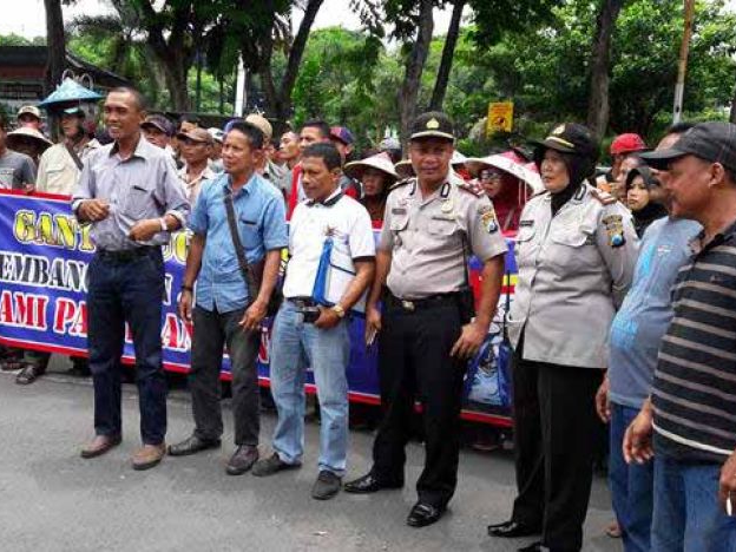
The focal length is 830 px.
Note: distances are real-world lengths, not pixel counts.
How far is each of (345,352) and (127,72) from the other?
2575cm

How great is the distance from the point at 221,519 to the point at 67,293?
9.38ft

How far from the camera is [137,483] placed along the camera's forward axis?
14.0 feet

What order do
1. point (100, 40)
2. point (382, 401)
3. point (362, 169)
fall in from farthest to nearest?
point (100, 40) > point (362, 169) > point (382, 401)

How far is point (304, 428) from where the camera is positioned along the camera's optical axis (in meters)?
5.28

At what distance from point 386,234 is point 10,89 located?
3069 cm

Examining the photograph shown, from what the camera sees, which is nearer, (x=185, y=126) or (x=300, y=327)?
(x=300, y=327)

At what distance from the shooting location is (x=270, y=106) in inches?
767

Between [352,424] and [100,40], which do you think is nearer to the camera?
[352,424]

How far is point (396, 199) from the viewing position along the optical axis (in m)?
4.04

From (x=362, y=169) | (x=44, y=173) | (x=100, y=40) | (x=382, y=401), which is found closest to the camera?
(x=382, y=401)

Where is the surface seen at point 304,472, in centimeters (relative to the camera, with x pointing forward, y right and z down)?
(450, -34, 106)

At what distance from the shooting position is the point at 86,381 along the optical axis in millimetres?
6086

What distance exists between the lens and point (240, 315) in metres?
4.44

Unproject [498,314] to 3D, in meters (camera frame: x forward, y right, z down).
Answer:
(4.66, 0.73, 0.21)

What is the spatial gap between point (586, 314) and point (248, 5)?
50.8 ft

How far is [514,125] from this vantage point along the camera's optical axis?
24462 mm

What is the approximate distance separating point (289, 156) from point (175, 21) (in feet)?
41.2

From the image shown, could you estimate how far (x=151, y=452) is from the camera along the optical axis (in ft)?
14.9

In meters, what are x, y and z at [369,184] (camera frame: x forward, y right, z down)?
(5.13, 0.01, -0.56)

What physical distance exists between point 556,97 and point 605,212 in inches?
876

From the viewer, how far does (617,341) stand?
2954 mm

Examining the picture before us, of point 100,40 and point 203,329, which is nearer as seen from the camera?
point 203,329
